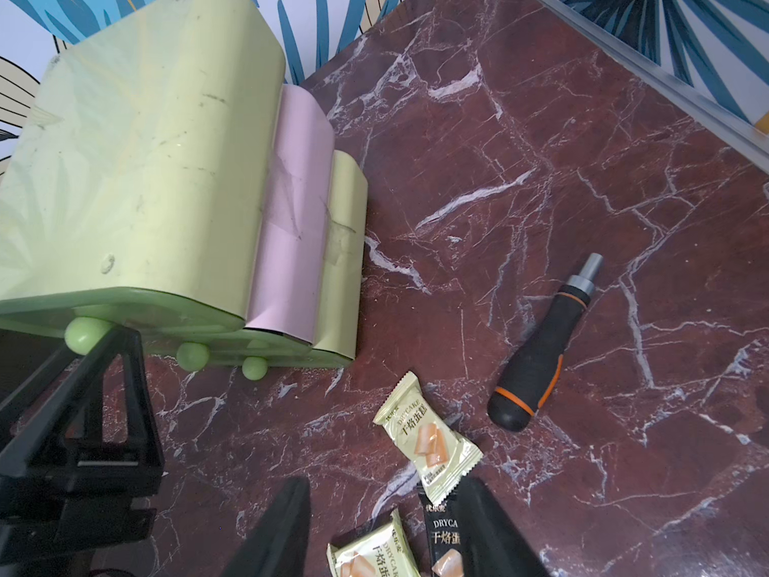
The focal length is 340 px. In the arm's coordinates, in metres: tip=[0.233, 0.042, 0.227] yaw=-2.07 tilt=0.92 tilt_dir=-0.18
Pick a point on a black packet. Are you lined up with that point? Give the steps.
Black packet: pixel (445, 558)
Going straight down, the gripper lands at: (483, 468)
Offset right in the picture ≈ -0.032 m
Offset up in the picture ≈ -0.058 m
Picture right, in the arm's axes = (cos(yaw), sin(yaw)) = (cos(-2.07), sin(-2.07)) = (-0.479, -0.878)
Picture up, in the arm's axes = (-sin(yaw), cos(yaw)) = (0.878, -0.479)
Move = offset right × picture right + offset up × picture up = -0.032 × (-0.479, -0.878) + (-0.058) × (0.878, -0.479) = (-0.036, 0.056) m
Target = tip + move = (0.233, 0.042) + (-0.036, 0.056) = (0.197, 0.098) m
Distance to move = √((-0.036)² + 0.056²) = 0.067 m
Lined up (within 0.02 m)? 0.067 ≥ 0.02, so no
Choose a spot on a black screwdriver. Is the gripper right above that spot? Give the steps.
Black screwdriver: pixel (534, 362)
Going straight down, the gripper lands at: (483, 468)
Offset right in the picture ≈ 0.049 m
Offset up in the picture ≈ 0.070 m
Picture right, in the arm's axes = (cos(yaw), sin(yaw)) = (cos(-2.07), sin(-2.07)) = (-0.479, -0.878)
Picture up, in the arm's axes = (-sin(yaw), cos(yaw)) = (0.878, -0.479)
Move = offset right × picture right + offset up × picture up = 0.049 × (-0.479, -0.878) + 0.070 × (0.878, -0.479) = (0.038, -0.077) m
Target = tip + move = (0.233, 0.042) + (0.038, -0.077) = (0.271, -0.035) m
Distance to move = √(0.038² + (-0.077)²) = 0.086 m
Lined up (within 0.02 m)? 0.086 ≥ 0.02, so no
